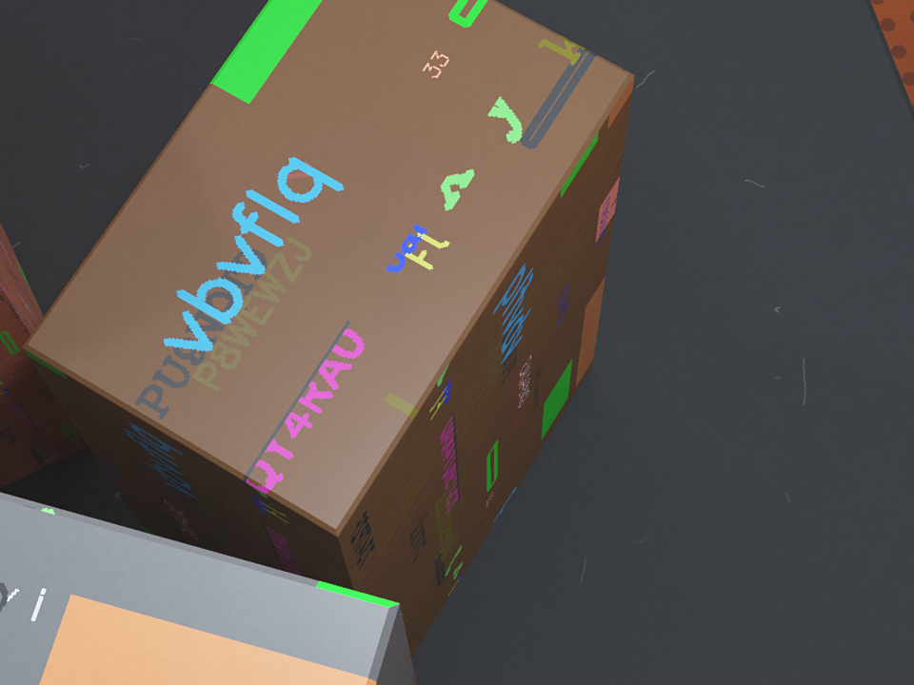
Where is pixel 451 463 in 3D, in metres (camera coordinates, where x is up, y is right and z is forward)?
(-0.023, -0.001, 0.391)

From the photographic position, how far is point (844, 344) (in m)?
0.506

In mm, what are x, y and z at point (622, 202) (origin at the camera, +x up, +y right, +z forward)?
(35, 41, 519)

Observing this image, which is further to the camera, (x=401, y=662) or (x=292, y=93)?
(x=292, y=93)

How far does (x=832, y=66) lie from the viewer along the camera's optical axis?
1.740ft

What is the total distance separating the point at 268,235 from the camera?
0.344 metres

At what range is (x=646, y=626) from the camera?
0.484 m

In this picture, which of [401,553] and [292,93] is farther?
[401,553]

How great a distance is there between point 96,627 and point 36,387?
260 mm

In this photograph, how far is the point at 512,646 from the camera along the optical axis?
0.484 m

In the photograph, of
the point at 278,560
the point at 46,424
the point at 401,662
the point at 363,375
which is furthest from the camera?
the point at 46,424

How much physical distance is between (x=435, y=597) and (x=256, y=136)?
151mm

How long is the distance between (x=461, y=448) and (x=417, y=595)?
0.058 m

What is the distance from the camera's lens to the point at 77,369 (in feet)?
1.106

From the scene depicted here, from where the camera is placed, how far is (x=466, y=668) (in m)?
0.482

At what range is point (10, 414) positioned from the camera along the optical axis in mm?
459

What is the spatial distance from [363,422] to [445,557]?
0.119m

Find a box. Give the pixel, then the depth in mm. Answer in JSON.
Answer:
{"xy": [351, 292], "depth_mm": 341}
